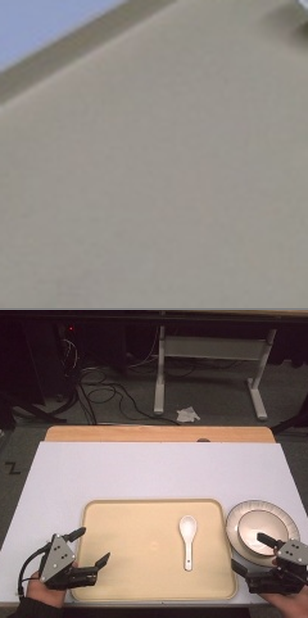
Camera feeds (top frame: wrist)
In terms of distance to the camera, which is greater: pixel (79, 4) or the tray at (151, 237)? I think pixel (79, 4).
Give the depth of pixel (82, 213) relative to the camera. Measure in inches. 9.0 inches, roughly.
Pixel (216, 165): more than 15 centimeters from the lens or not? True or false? true
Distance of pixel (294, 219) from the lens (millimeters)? I'd say 225 millimeters.
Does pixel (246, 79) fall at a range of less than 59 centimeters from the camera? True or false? true
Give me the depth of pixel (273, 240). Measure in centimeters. 21.8 centimeters from the camera.
